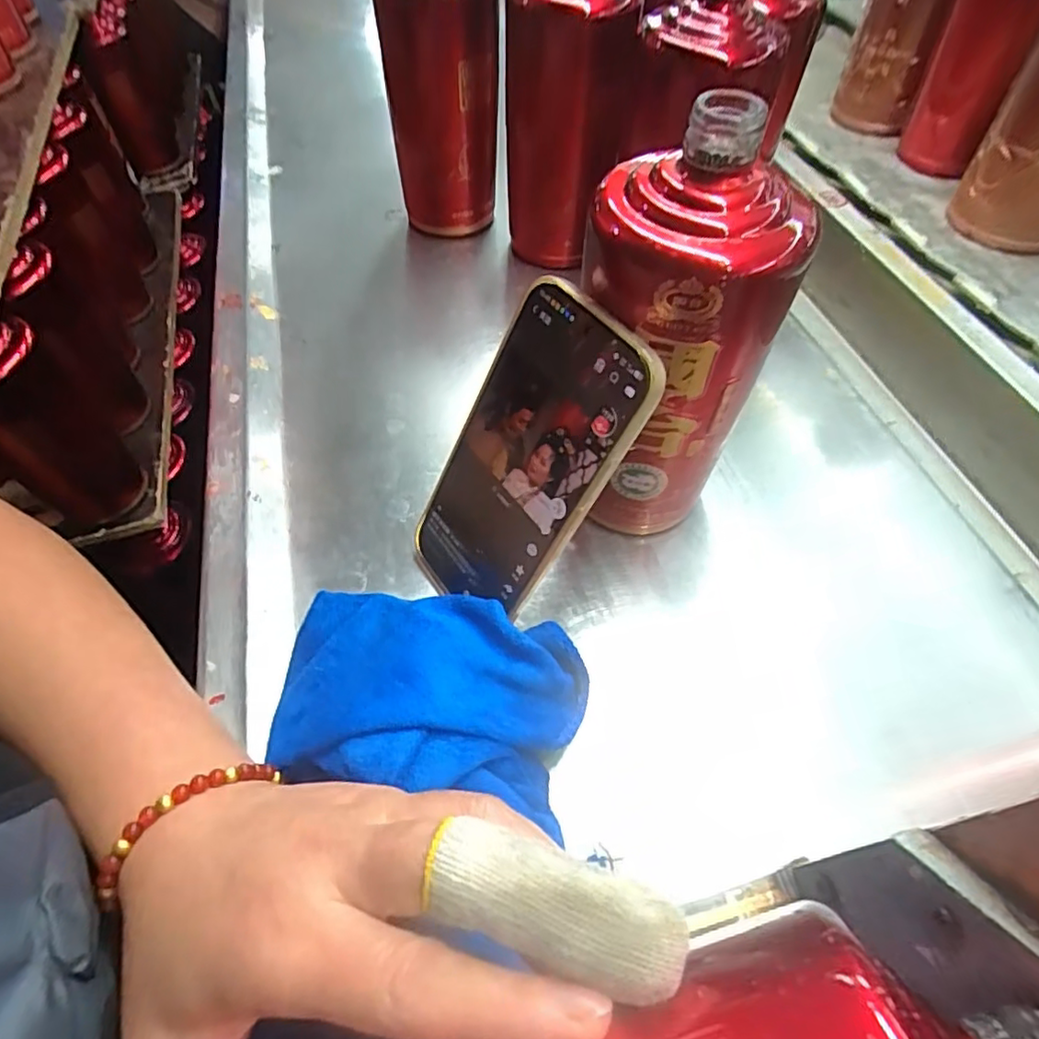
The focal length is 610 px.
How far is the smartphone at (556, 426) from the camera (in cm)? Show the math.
Edges: (588, 297), (442, 593)
Real size across the line of sight ≈ 14.9 cm
Apparent size = sqrt((588 - 442)^2 + (593 - 297)^2) = 330 px
Depth = focal length * real size / apparent size = 610 * 14.9 / 330 = 27.5 cm
